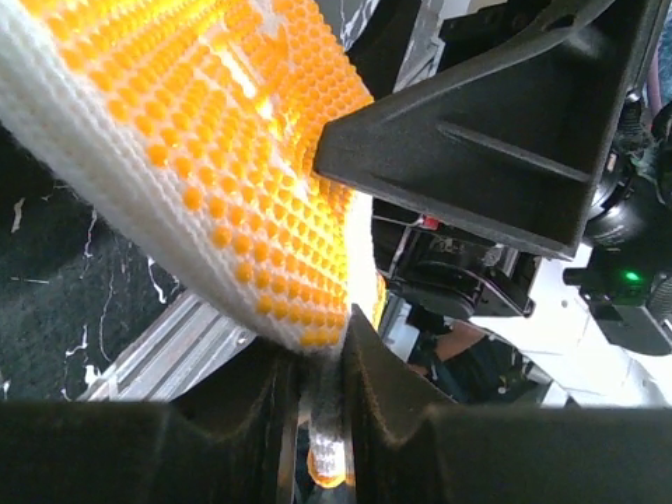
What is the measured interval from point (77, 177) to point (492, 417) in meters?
0.070

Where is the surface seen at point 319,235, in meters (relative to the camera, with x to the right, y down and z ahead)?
(-0.004, -0.004, 0.121)

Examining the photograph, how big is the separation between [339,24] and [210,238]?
0.224 metres

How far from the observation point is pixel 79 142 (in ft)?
0.252

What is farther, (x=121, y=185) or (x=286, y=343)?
(x=286, y=343)

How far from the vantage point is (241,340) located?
1.190 ft

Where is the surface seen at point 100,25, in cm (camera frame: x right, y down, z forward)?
(-3.7, -3.5, 8.3)

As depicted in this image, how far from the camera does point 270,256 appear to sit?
0.335 feet

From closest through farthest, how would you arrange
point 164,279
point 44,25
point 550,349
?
point 44,25 < point 164,279 < point 550,349

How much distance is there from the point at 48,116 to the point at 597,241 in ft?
0.825

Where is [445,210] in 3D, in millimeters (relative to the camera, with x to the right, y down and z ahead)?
(29, -11, 147)

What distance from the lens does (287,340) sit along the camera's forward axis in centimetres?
10.6

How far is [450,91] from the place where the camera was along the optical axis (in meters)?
0.145

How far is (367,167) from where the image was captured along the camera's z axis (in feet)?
0.454

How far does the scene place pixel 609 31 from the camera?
161 mm

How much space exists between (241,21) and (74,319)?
105mm

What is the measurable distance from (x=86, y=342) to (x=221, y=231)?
115mm

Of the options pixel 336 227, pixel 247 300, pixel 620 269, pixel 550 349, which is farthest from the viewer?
pixel 550 349

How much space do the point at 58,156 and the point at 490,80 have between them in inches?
4.54

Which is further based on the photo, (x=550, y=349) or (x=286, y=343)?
(x=550, y=349)

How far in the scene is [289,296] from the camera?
0.344ft

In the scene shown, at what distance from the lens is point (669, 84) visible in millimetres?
555

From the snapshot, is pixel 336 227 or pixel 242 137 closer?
pixel 242 137
